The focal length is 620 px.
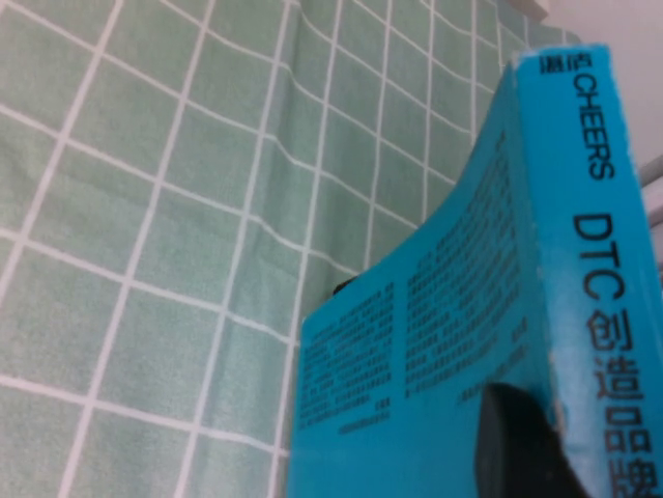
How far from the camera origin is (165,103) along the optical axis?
27.1 centimetres

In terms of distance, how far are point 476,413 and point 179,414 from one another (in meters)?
0.129

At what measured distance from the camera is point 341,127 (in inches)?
13.34

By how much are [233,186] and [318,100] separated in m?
0.086

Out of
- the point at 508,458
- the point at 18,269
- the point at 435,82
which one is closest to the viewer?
the point at 508,458

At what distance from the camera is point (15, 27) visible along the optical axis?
0.788 feet

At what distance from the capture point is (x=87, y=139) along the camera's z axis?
242mm

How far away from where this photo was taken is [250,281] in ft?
0.868

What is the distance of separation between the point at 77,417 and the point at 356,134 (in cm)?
20.9

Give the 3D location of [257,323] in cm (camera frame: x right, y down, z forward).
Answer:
(-2.7, 2.8, 26.0)

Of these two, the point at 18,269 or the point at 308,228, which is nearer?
the point at 18,269

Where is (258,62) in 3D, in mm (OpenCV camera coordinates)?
(-32, -97, 315)

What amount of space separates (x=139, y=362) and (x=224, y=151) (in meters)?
0.104

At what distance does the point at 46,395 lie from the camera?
0.202 metres

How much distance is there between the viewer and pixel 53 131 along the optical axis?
235 millimetres

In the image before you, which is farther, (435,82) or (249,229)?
(435,82)

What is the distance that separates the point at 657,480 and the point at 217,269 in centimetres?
19.4

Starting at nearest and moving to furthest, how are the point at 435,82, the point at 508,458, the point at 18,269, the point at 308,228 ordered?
the point at 508,458 < the point at 18,269 < the point at 308,228 < the point at 435,82

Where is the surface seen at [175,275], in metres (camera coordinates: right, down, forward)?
(-0.058, 0.008, 0.244)

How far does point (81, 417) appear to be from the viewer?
20.6 cm

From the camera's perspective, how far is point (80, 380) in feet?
0.688

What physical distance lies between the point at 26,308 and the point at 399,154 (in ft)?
0.735

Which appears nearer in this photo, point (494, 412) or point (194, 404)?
point (494, 412)
